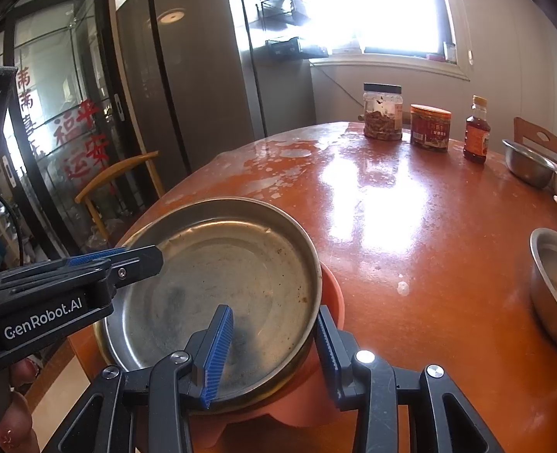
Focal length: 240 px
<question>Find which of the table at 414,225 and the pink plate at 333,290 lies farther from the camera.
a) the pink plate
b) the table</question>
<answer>b)</answer>
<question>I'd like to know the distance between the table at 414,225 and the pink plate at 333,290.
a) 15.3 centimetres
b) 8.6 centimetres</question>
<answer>a)</answer>
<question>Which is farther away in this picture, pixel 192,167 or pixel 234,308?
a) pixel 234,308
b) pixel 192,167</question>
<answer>b)</answer>
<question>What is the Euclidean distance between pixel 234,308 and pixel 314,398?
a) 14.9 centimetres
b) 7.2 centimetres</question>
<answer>b)</answer>
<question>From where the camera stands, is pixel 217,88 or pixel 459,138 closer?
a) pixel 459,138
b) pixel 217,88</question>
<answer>b)</answer>
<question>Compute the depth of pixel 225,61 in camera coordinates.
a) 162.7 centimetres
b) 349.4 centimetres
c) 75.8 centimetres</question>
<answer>c)</answer>
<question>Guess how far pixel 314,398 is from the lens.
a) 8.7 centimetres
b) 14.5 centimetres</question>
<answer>a)</answer>
